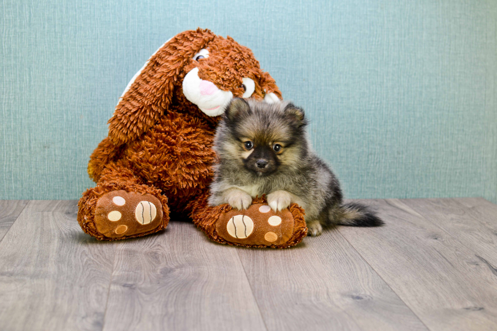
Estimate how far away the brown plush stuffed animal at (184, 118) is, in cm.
87.8
